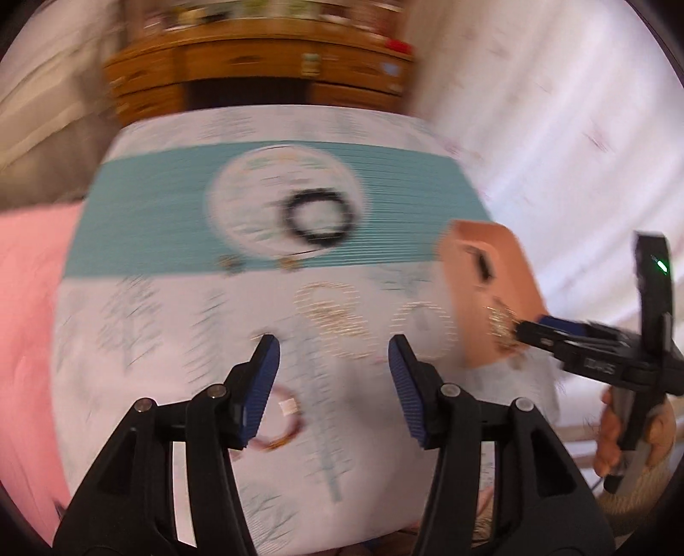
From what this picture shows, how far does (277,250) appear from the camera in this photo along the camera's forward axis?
282 mm

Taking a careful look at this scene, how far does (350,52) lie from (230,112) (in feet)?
1.875

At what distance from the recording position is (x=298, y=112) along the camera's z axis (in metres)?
0.431

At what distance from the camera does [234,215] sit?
0.294 meters

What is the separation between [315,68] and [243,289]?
851mm

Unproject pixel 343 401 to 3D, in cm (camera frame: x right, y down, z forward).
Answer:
(0.8, 12.1, 22.0)

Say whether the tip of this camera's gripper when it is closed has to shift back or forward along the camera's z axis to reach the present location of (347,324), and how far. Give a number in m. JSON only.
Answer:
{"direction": "forward", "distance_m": 0.126}

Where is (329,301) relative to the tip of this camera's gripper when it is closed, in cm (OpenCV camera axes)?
(-0.5, -0.2, 13.4)

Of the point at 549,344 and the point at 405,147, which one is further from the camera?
the point at 405,147

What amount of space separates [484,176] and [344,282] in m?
0.494

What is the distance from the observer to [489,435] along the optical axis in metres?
0.059

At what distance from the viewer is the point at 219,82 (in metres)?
0.698

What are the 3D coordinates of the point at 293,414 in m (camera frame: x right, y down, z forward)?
(-0.037, 0.129, 0.206)

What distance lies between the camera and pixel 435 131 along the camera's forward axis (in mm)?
663

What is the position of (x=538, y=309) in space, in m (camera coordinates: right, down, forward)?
(0.273, 0.054, 0.270)

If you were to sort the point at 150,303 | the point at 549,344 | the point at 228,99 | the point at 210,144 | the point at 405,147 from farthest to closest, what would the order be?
the point at 228,99
the point at 405,147
the point at 210,144
the point at 150,303
the point at 549,344

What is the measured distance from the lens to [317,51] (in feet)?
2.154

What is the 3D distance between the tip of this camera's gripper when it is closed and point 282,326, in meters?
0.125

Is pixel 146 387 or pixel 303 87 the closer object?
pixel 146 387

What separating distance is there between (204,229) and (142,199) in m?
0.121

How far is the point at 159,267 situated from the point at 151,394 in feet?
0.448

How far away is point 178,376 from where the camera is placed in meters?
0.199

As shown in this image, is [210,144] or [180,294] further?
[210,144]

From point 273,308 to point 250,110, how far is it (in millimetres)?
386

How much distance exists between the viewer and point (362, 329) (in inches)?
10.12

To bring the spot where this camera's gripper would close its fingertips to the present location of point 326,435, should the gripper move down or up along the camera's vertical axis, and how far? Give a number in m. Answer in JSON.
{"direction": "down", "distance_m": 0.114}

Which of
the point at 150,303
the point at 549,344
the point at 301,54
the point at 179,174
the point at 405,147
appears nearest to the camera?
the point at 549,344
